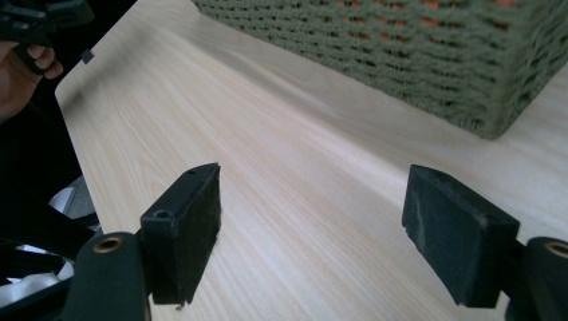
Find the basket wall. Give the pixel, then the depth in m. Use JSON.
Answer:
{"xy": [417, 60], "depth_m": 0.156}

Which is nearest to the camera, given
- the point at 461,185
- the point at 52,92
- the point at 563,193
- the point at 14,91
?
the point at 461,185

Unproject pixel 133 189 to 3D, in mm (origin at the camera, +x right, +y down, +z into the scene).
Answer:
(-152, 29, 293)

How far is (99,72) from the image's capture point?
468mm

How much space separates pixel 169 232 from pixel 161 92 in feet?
1.07

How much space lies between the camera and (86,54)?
1.719 feet

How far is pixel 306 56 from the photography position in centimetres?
25.7

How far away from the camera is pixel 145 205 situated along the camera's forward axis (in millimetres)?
274

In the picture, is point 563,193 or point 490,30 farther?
point 563,193

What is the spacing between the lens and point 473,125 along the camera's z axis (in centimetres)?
16.3

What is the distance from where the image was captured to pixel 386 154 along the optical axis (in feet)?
0.62

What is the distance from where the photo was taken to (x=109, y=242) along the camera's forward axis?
0.218ft

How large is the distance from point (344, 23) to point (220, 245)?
0.17m

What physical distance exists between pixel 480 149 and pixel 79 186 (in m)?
1.99

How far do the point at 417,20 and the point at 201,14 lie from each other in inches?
13.28

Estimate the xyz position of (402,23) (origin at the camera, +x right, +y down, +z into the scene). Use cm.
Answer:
(5.9, -6.8, 14.3)

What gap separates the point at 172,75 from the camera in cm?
35.7

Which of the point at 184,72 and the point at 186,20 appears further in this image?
the point at 186,20
